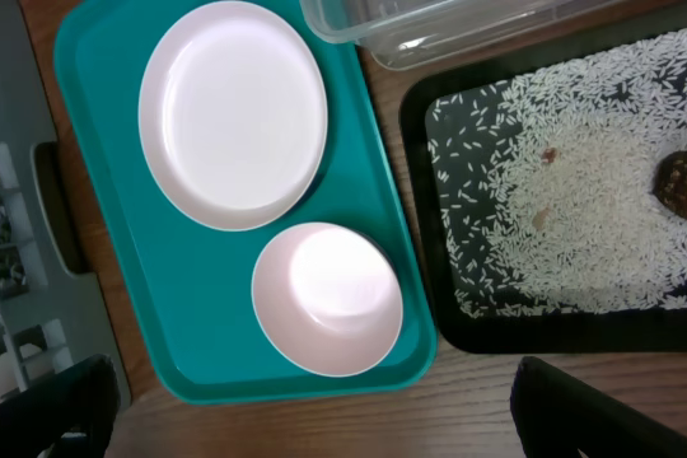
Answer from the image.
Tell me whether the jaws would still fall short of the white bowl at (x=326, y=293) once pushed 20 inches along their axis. No.
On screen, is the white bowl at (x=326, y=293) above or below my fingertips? Above.
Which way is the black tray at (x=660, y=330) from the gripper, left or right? Right.
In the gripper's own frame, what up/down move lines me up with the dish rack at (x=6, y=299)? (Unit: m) Down by 0.154 metres.
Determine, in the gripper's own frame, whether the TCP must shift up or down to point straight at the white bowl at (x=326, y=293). Down.
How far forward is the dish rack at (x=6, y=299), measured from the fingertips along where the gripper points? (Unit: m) 0.254 metres.
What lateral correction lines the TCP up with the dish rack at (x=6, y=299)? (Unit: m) Left by 0.295 metres.
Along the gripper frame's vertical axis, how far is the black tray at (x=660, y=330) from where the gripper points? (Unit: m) Down by 0.095 metres.
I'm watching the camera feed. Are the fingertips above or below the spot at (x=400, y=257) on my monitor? Below.
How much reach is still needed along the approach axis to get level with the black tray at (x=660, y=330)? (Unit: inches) 5.4 inches.
